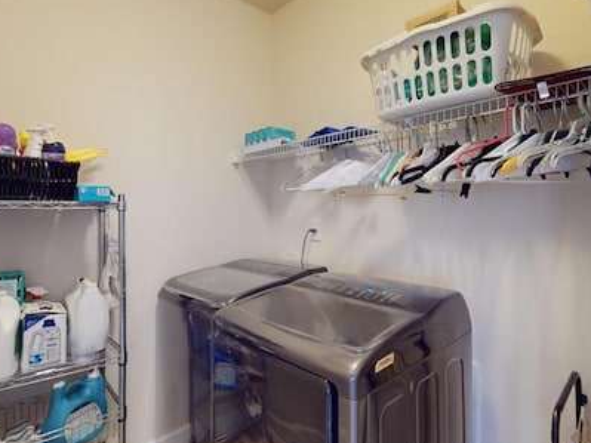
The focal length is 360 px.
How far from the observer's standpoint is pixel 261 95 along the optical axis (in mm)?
2364

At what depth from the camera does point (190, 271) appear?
6.64 ft

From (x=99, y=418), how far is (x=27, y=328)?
0.50 meters

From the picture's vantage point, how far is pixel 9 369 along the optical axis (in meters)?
1.26

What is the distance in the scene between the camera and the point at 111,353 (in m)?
1.70

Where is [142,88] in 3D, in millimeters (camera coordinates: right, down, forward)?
(-774, -685, 1859)

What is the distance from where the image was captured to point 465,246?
1.44 metres

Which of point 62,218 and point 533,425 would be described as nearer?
point 533,425

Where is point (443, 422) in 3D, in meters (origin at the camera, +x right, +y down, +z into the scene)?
(0.50, 0.67, 1.21)

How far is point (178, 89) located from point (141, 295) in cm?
111

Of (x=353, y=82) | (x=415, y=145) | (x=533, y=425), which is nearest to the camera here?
(x=533, y=425)

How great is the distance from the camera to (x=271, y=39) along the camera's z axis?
2405 millimetres

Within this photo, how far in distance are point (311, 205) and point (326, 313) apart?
933 millimetres

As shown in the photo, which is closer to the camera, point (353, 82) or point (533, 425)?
point (533, 425)

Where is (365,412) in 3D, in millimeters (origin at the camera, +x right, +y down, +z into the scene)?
(181, 486, 931)

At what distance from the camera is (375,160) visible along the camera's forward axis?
1575mm

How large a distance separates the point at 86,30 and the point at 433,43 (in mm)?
1552

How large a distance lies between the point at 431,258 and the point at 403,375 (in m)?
0.65

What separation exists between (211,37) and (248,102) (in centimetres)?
42

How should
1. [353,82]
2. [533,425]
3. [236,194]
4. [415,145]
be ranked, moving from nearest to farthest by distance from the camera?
[533,425], [415,145], [353,82], [236,194]

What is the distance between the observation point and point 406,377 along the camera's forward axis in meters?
1.05

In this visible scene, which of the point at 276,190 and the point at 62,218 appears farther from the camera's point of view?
the point at 276,190

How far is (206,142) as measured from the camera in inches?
82.6
